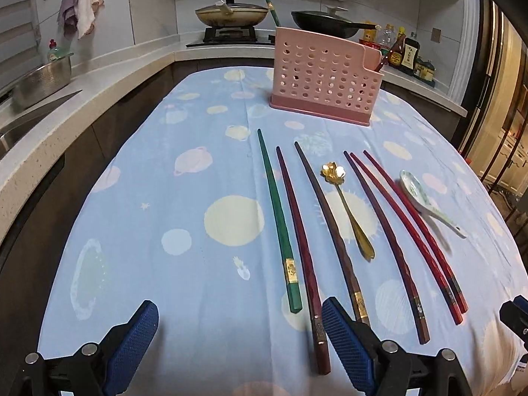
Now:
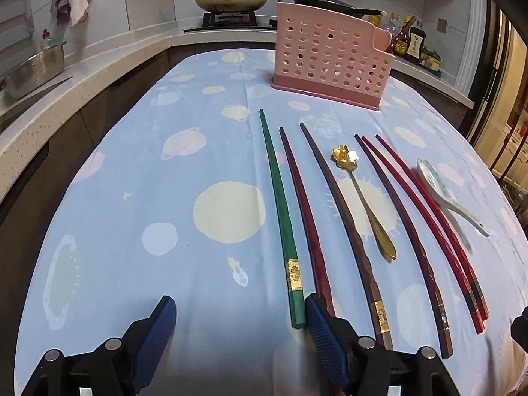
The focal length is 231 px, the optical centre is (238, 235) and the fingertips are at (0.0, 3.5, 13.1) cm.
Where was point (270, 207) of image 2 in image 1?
[268, 217]
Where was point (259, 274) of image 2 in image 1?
[259, 270]
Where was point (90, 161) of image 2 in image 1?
[106, 174]
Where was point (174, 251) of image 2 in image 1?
[188, 252]
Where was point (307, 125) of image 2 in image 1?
[300, 144]
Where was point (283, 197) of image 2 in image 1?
[280, 209]
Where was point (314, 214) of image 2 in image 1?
[304, 222]
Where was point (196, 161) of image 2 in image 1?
[204, 177]
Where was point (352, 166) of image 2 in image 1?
[339, 180]
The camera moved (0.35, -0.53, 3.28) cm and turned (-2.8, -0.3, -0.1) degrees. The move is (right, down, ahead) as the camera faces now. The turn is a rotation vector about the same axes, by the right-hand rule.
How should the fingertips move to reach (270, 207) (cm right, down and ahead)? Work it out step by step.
Same point in image 1: (268, 217)
Lens distortion: small
Without the rotation = (268, 217) rotated by (2.8, 0.3, 0.1) degrees = (269, 206)
Shift in x = 269 - 270 = -1 px, too small to triangulate
Depth: about 16.0 cm
Right of the camera = (x - centre x) * depth / focal length = (270 - 238) * 16.0 / 231 = 2.2 cm
Down from the camera = (y - centre y) * depth / focal length = (207 - 235) * 16.0 / 231 = -1.9 cm
Offset = (right, down, depth) - fingertips = (2.2, -1.9, 16.0) - (0.0, 3.5, 13.1) = (2.2, -5.4, 2.9) cm
Between the fingers? no
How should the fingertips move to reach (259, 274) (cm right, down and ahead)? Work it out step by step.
Same point in image 1: (259, 270)
Lens distortion: too large to triangulate
Depth: about 13.2 cm
Right of the camera = (x - centre x) * depth / focal length = (259 - 238) * 13.2 / 231 = 1.2 cm
Down from the camera = (y - centre y) * depth / focal length = (274 - 235) * 13.2 / 231 = 2.2 cm
Offset = (right, down, depth) - fingertips = (1.2, 2.2, 13.2) - (0.0, 3.5, 13.1) = (1.2, -1.3, 0.1) cm
Between the fingers? maybe
